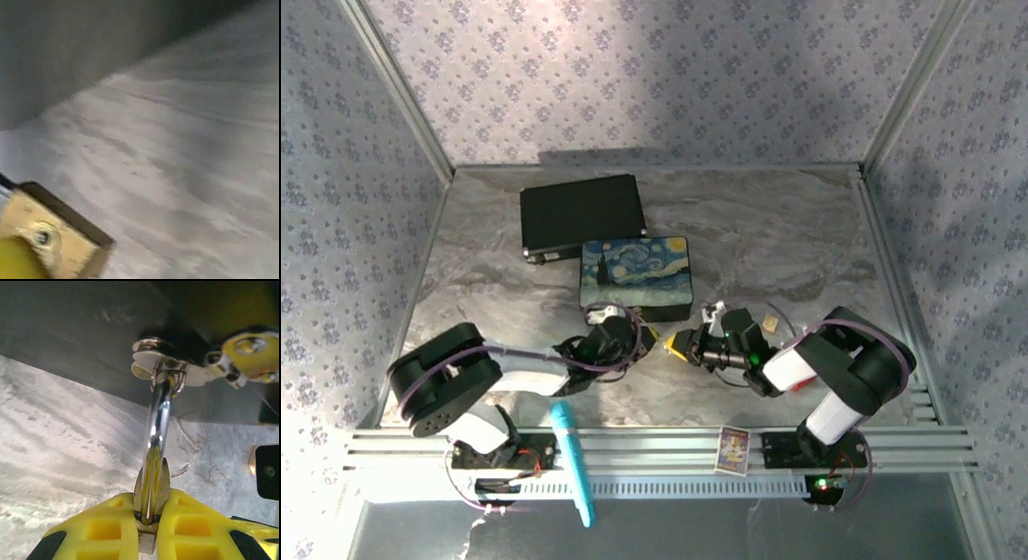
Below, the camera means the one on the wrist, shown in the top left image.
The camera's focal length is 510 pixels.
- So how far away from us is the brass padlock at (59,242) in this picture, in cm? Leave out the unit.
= 10.1
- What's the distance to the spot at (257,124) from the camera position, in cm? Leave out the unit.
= 10.1
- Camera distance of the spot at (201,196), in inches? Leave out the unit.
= 4.7
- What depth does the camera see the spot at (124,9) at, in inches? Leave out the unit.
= 4.0
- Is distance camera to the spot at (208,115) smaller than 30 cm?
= yes
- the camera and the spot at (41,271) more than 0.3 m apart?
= no
